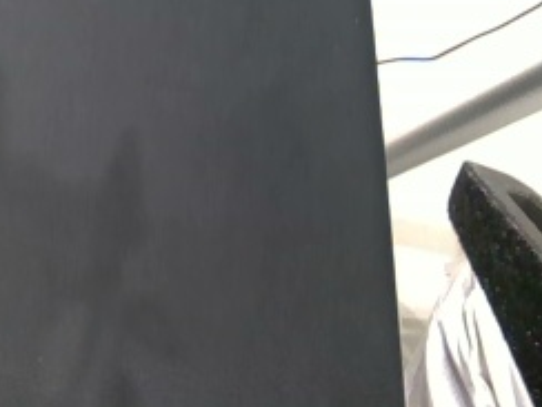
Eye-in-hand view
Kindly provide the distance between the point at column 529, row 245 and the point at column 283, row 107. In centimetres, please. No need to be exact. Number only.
29

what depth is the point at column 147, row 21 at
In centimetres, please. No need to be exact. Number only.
37

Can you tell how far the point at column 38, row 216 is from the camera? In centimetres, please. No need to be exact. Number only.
31

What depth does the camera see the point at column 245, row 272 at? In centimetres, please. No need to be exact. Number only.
36

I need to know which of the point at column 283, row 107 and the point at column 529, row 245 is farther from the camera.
point at column 283, row 107

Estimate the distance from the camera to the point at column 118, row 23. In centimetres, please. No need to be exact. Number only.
36

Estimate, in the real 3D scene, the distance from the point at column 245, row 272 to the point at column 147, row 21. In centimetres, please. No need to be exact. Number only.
14

